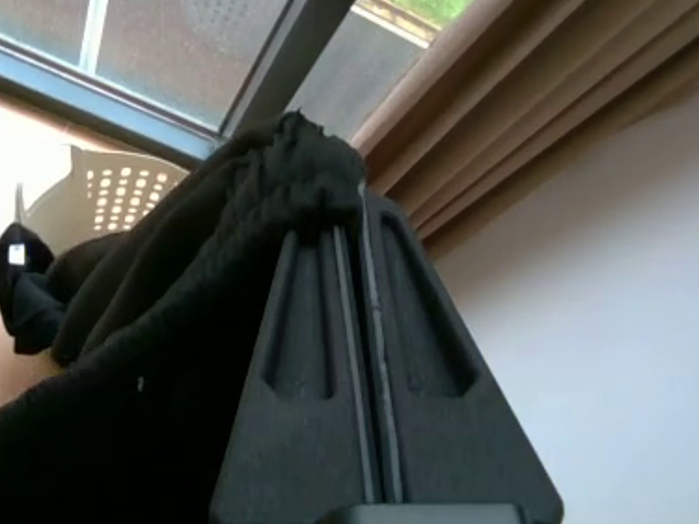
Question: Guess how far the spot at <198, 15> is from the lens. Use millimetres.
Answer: ~1076mm

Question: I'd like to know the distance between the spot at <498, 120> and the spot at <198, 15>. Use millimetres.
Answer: ~608mm

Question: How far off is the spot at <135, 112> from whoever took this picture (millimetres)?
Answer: ~1342mm

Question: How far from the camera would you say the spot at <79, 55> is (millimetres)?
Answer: ~1237mm

